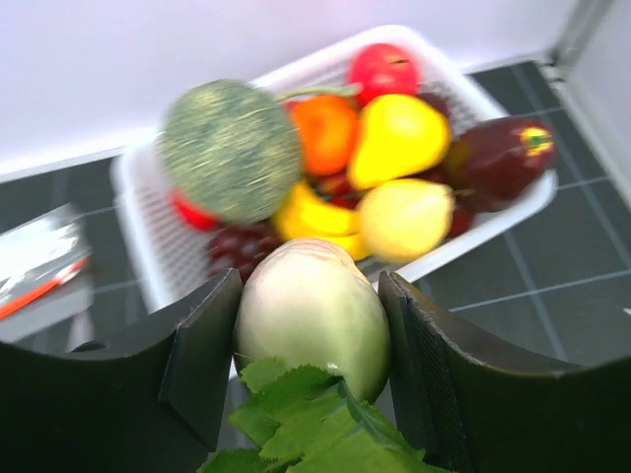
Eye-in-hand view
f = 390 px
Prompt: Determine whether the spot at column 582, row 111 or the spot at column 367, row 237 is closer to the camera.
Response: the spot at column 367, row 237

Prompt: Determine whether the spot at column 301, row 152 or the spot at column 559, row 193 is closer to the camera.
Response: the spot at column 301, row 152

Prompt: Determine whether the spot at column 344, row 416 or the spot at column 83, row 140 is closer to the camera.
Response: the spot at column 344, row 416

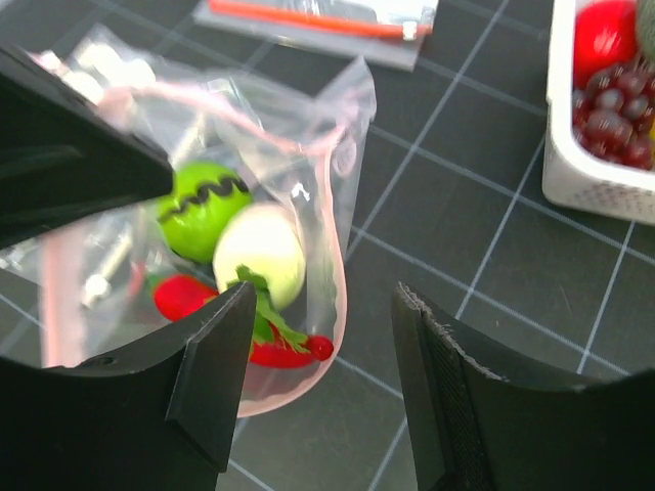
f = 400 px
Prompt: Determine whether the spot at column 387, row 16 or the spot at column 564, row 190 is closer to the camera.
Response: the spot at column 564, row 190

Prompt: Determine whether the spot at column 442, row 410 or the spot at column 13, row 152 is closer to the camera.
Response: the spot at column 442, row 410

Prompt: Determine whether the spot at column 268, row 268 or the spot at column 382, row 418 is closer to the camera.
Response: the spot at column 268, row 268

